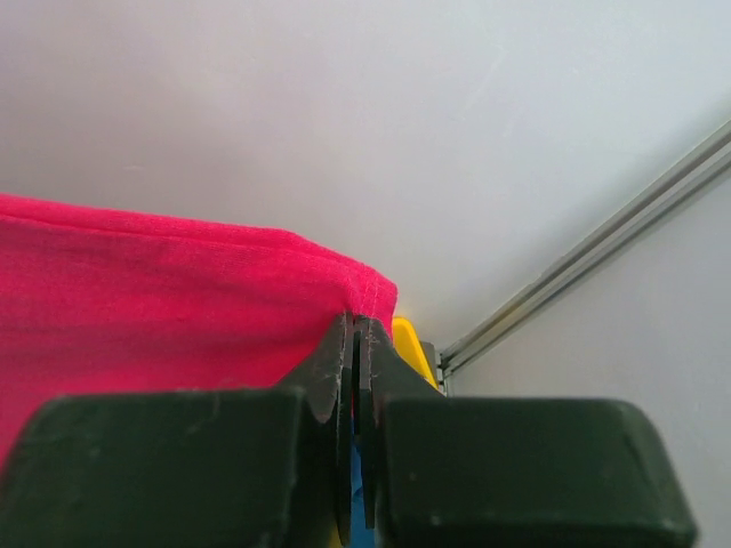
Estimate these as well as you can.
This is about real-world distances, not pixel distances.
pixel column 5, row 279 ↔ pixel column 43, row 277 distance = 12 millimetres.
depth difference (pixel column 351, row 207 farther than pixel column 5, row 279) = 343 millimetres.
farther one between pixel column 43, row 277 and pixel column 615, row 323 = Pixel column 615, row 323.
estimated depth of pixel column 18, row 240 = 155 millimetres.
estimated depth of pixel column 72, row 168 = 447 millimetres.
